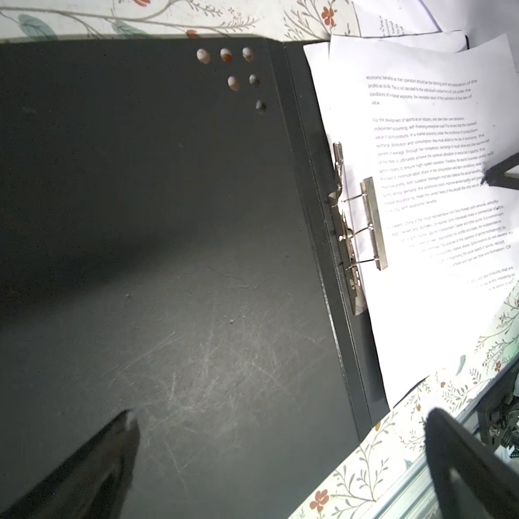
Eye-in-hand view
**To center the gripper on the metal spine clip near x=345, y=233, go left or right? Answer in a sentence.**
Compared with the jaws, the metal spine clip near x=345, y=233 is off to the right.

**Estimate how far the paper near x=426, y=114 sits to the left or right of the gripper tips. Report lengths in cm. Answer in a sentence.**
The side-to-side move that centers the gripper on the paper near x=426, y=114 is 14.3 cm to the right.

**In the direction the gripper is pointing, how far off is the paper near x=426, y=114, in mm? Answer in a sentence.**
Measured along the approach axis, the fingertips are short of the paper near x=426, y=114 by 246 mm.

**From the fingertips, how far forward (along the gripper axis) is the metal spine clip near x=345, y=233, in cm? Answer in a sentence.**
The gripper's remaining advance to be level with the metal spine clip near x=345, y=233 is 15.5 cm.

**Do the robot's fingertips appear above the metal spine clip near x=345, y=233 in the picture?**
No.

